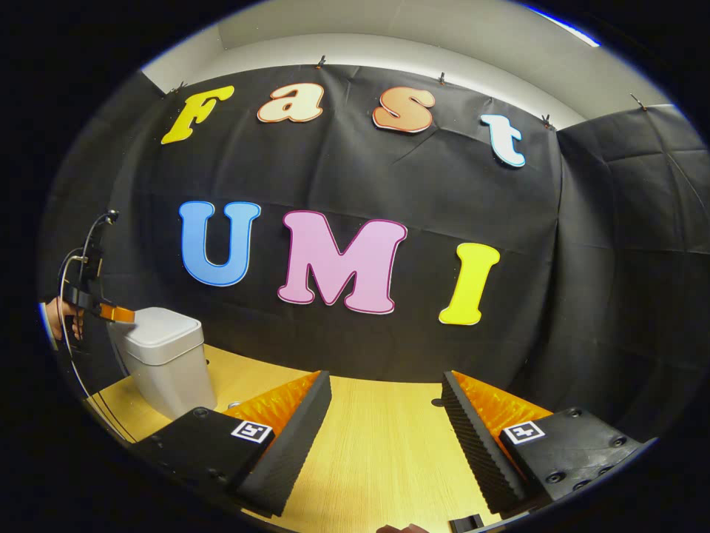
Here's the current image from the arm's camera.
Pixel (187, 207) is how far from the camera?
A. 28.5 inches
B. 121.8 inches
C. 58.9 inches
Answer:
A
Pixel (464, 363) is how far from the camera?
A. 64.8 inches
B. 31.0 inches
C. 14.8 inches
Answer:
B
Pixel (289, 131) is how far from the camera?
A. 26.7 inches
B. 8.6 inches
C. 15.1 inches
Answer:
A
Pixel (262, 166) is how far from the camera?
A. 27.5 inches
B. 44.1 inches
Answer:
A
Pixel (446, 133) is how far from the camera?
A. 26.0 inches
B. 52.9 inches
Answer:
A
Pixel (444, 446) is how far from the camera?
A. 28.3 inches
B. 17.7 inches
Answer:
B
